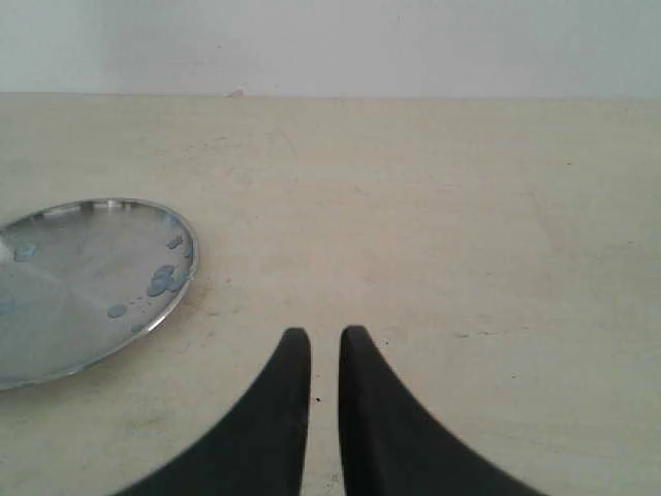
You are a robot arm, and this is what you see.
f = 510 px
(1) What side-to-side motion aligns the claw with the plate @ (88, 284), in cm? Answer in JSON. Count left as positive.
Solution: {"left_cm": 18.2}
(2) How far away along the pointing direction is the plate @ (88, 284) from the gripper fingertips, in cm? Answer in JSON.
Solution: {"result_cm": 25.4}
